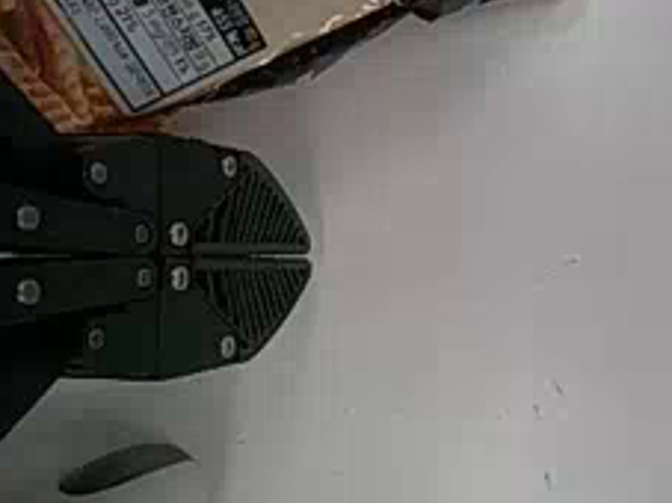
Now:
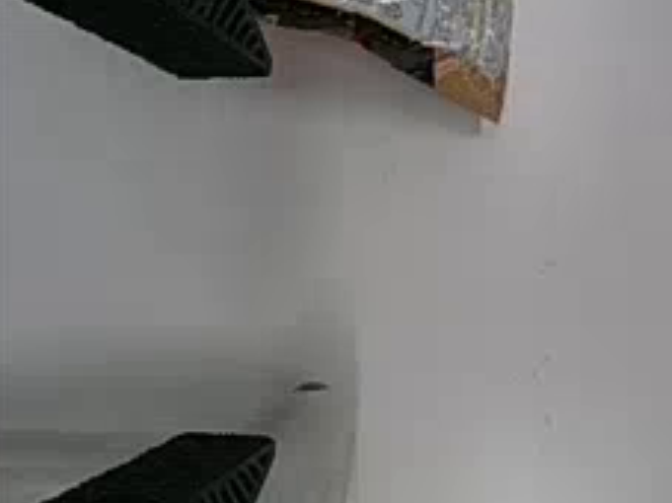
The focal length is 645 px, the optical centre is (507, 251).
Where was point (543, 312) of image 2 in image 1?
[554, 335]
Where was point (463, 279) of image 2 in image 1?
[438, 277]
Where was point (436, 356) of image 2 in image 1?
[379, 393]
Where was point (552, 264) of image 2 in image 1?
[577, 265]
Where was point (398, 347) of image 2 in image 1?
[317, 377]
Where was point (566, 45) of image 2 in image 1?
out of view
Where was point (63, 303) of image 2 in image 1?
out of view
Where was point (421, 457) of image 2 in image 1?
out of view
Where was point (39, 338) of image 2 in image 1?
out of view
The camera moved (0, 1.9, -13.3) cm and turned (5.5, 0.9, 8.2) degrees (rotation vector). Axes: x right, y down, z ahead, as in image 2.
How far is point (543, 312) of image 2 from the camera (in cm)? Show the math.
Same point in image 1: (554, 335)
Lens distortion: small
With the camera's turn undone = (554, 335) rotated by (-5.5, -0.9, -8.2) degrees = (561, 392)
Shift in y = 392 − 312 = 80 px
Pixels from centre = 392 − 251 = 141 px
Depth = (focal length × move down − pixels from centre × move ahead) / shift = (645 × 1.9 − 141 × (-13.3)) / 80 = (1225.5 − (-1875.3)) / 80 = 3100.8 / 80 = 38.8 cm
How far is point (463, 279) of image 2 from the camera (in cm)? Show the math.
Same point in image 1: (438, 277)
Lens distortion: small
With the camera's turn undone = (438, 277) rotated by (-5.5, -0.9, -8.2) degrees = (436, 350)
Shift in y = 350 − 279 = 71 px
Pixels from centre = 350 − 251 = 99 px
Depth = (focal length × move down − pixels from centre × move ahead) / shift = (645 × 1.9 − 99 × (-13.3)) / 71 = (1225.5 − (-1316.7)) / 71 = 2542.2 / 71 = 35.8 cm
